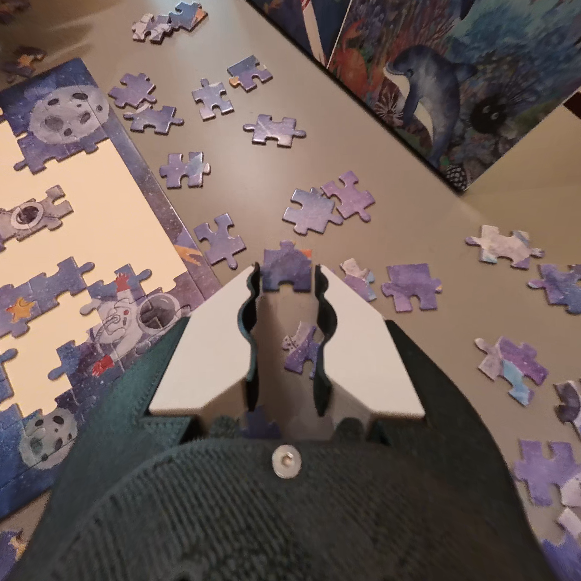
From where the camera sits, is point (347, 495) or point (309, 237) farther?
point (309, 237)

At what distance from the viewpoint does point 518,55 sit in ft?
0.432

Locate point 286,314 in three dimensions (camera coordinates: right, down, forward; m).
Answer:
(-0.002, 0.016, 0.163)

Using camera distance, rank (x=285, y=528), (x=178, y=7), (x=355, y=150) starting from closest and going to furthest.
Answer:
(x=285, y=528) < (x=355, y=150) < (x=178, y=7)

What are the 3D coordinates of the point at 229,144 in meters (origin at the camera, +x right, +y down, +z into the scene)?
(-0.048, -0.115, 0.196)

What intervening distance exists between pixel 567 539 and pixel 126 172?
13.91 inches

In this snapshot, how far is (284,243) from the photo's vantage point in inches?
6.89

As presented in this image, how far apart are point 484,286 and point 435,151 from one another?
10.1cm

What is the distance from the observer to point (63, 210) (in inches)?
7.14

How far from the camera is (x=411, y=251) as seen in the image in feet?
0.566

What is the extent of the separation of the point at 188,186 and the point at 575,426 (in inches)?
11.39

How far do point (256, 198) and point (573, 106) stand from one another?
0.264 metres

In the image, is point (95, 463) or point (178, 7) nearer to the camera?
point (95, 463)

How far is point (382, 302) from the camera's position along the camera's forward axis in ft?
0.540

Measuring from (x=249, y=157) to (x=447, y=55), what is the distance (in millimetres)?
140

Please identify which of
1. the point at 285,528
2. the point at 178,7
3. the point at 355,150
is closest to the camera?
the point at 285,528

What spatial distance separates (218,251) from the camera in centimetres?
17.3

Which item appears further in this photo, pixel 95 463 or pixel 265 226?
pixel 265 226

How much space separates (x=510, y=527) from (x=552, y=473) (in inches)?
5.97

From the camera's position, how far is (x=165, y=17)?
0.227 metres

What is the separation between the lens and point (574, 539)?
13.1 centimetres

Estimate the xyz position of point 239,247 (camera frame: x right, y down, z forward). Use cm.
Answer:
(-3.5, -3.0, 17.4)

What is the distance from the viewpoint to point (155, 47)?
0.731ft
